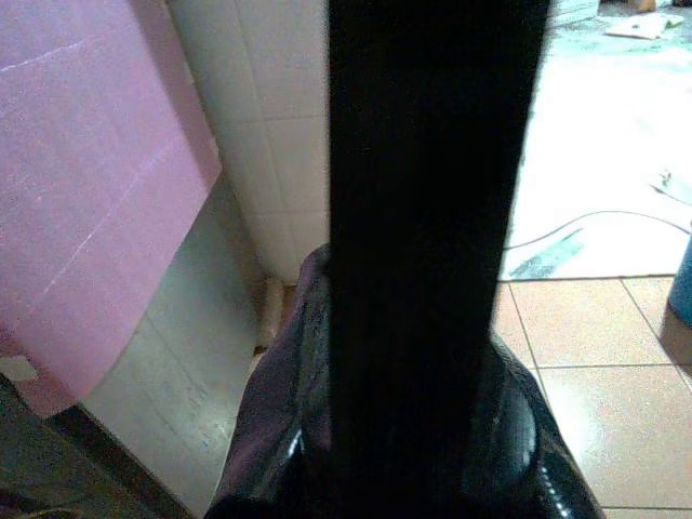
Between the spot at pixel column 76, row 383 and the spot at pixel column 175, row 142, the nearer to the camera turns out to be the spot at pixel column 76, row 383.
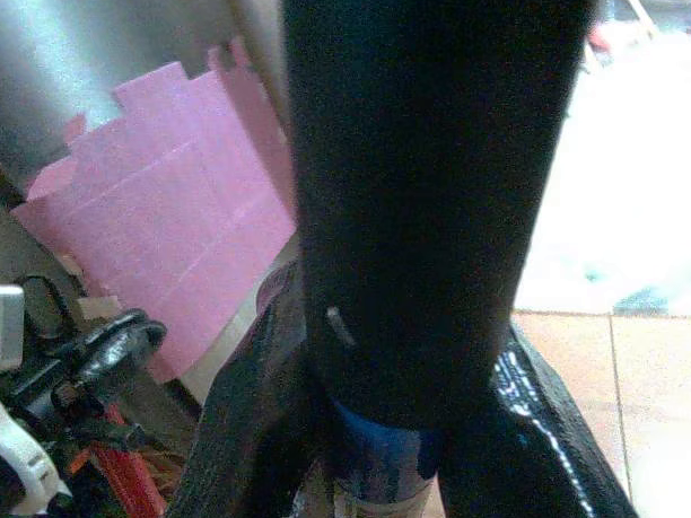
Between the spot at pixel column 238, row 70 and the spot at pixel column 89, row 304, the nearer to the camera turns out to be the spot at pixel column 89, row 304.
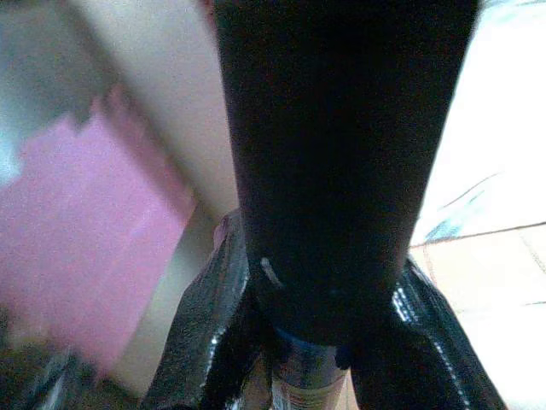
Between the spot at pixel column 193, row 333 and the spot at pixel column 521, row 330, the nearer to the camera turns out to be the spot at pixel column 193, row 333.
